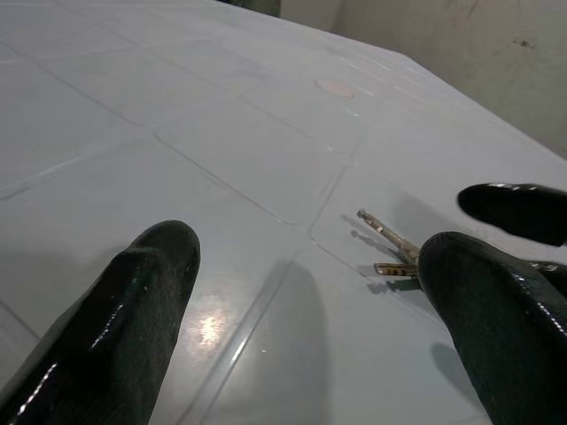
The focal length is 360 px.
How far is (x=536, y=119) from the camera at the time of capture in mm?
874

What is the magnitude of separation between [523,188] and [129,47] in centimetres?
33.4

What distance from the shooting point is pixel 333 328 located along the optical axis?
5.48 inches

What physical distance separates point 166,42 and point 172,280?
0.368 m

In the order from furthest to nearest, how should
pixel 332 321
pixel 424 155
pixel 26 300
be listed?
pixel 424 155
pixel 332 321
pixel 26 300

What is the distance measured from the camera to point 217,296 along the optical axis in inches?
5.31

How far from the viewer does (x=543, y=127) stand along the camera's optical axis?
862 mm

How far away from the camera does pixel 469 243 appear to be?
0.283ft

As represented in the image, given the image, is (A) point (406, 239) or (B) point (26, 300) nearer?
(B) point (26, 300)

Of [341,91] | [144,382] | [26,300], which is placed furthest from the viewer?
[341,91]

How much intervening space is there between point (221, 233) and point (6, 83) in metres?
0.167

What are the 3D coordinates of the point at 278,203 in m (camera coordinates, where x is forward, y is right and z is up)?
(0.197, -0.005, 0.005)

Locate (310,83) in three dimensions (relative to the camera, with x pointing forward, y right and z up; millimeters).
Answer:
(413, 25, 148)

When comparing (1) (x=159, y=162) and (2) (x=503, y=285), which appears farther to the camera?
(1) (x=159, y=162)

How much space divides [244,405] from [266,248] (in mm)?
72

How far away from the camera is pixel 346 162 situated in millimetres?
268

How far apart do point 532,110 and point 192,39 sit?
0.856 meters

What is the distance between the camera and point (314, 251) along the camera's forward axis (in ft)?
0.569

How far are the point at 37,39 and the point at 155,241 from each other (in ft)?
0.948

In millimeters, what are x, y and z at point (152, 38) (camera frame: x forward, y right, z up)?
(371, -142, 181)

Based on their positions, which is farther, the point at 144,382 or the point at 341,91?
the point at 341,91

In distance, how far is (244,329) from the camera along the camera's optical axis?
127mm

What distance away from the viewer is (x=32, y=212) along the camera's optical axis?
5.46 inches
